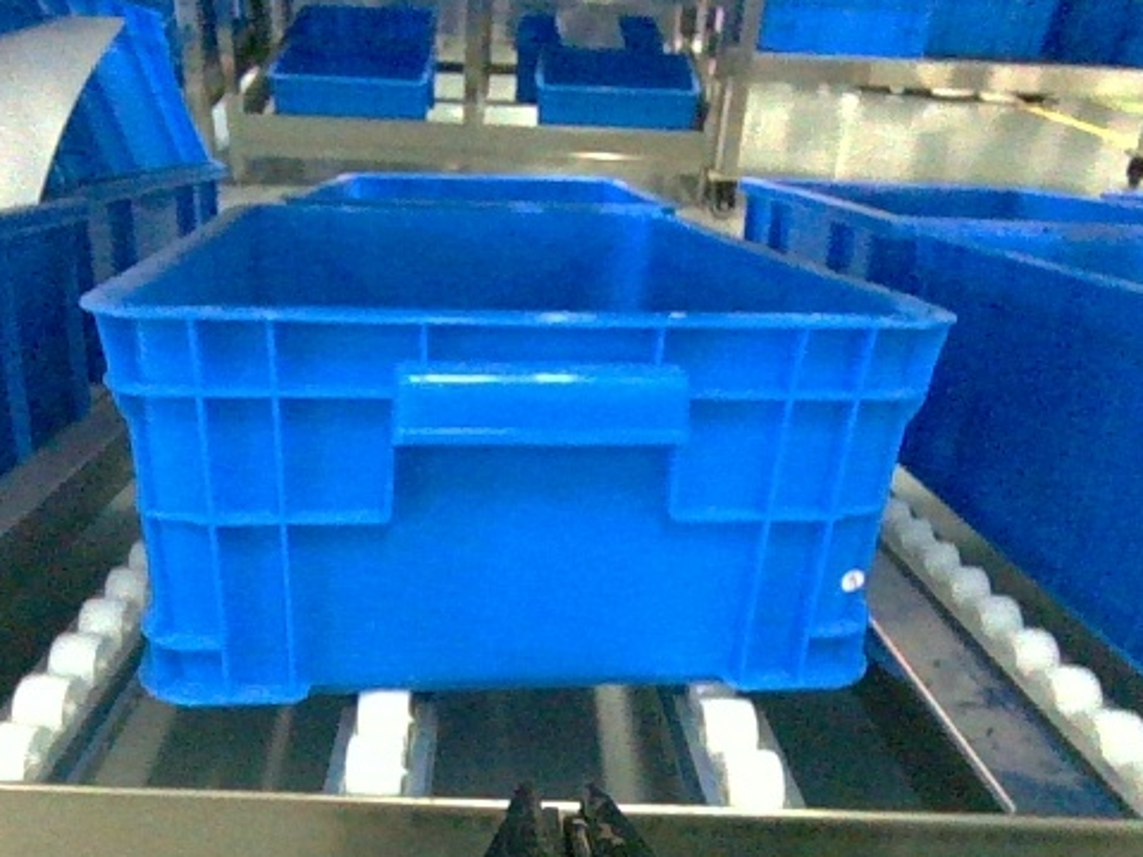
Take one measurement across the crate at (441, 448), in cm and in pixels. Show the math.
True size ≈ 28.4 cm
Opposite edges: (134, 457), (897, 436)
Apparent size = √((897 - 134)² + (457 - 436)²) = 763 px
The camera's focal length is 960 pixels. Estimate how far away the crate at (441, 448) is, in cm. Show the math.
Distance = focal length × true size / apparent size = 960 × 28.4 / 763 = 35.7 cm
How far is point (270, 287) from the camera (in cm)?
70.1
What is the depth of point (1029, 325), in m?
0.52
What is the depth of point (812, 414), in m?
0.35
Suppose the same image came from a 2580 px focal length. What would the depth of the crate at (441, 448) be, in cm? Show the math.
Distance = focal length × true size / apparent size = 2580 × 28.4 / 763 = 96.0 cm
